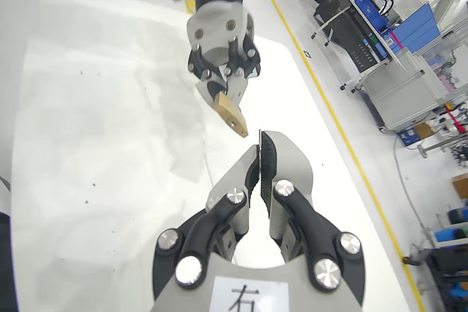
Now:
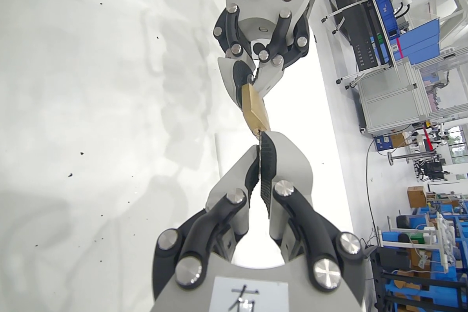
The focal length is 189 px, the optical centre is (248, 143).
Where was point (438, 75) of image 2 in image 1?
[443, 55]
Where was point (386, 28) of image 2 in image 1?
[375, 26]
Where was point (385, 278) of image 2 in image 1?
[449, 282]
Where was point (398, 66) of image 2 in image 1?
[399, 57]
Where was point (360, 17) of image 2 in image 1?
[347, 24]
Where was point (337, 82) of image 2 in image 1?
[341, 88]
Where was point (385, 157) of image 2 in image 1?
[415, 151]
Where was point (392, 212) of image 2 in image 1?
[440, 208]
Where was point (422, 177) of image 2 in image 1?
[465, 163]
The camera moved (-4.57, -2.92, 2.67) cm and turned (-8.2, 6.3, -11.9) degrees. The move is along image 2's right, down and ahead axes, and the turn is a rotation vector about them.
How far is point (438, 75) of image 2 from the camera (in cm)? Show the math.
Same point in image 1: (443, 55)
Lens distortion: too large to triangulate
Estimated depth ≈ 219.3 cm
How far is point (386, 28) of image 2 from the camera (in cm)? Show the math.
Same point in image 1: (375, 26)
Lens distortion: too large to triangulate
Estimated depth ≈ 215.2 cm
